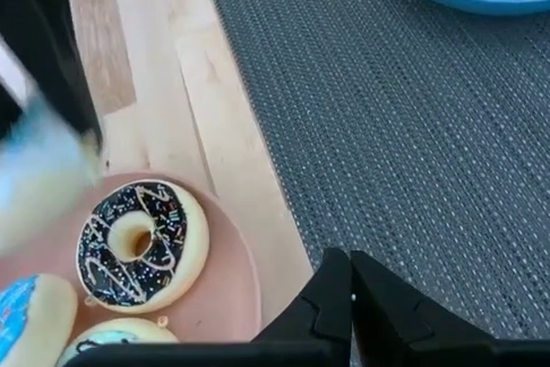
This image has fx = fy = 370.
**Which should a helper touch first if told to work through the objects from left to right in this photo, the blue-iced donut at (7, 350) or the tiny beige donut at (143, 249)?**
the blue-iced donut

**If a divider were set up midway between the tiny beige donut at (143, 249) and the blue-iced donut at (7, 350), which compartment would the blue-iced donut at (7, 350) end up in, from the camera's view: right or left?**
left

